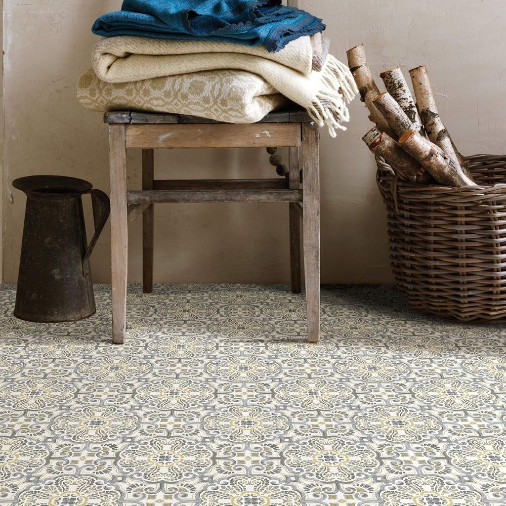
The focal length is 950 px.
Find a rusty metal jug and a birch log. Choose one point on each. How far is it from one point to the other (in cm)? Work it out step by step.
Rusty metal jug: pixel (57, 249), depth ≈ 191.4 cm
Birch log: pixel (434, 116), depth ≈ 196.8 cm
Gap across the image ≈ 82.0 cm
Depth gap = 196.8 - 191.4 = 5.4 cm
Total distance = √(gap across the image² + depth gap²) = √(82.0² + 5.4²) = 82.2 cm
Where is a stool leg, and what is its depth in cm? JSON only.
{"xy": [119, 231], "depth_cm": 178.8}
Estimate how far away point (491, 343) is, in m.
1.799
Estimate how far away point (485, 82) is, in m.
2.144
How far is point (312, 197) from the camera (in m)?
1.786
